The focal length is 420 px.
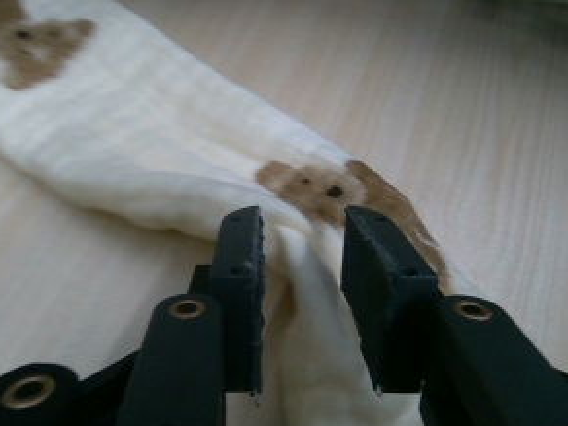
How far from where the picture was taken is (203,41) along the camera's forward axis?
0.187 metres

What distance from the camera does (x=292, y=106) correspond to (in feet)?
0.580

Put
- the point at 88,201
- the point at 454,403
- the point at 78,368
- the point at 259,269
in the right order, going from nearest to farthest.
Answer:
the point at 454,403 < the point at 259,269 < the point at 78,368 < the point at 88,201

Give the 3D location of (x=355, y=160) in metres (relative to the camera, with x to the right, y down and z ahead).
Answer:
(0.027, -0.020, 0.162)

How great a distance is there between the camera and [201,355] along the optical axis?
0.191ft

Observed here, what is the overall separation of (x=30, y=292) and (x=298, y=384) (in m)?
0.088

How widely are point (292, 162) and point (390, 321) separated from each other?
0.087 metres

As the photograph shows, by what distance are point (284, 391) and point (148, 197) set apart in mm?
71

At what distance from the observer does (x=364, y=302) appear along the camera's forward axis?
0.085 meters

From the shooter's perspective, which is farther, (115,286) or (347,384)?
(115,286)

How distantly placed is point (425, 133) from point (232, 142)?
0.269 ft

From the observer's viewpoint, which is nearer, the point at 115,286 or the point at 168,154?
the point at 115,286

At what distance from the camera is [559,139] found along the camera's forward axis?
19.1cm

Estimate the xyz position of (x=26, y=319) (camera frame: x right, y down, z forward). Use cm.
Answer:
(-7.8, 3.2, 12.3)

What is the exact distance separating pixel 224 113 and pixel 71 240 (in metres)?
0.073

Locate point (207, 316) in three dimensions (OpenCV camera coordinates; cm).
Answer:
(-1.2, 1.6, 6.7)

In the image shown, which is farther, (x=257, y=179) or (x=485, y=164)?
(x=485, y=164)

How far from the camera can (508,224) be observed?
166 millimetres

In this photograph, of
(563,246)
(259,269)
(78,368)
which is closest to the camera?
(259,269)

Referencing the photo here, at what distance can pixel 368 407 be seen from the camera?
9.4 cm

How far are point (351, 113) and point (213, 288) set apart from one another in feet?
0.412

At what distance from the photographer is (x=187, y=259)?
138mm

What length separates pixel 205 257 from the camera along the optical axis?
0.136 meters
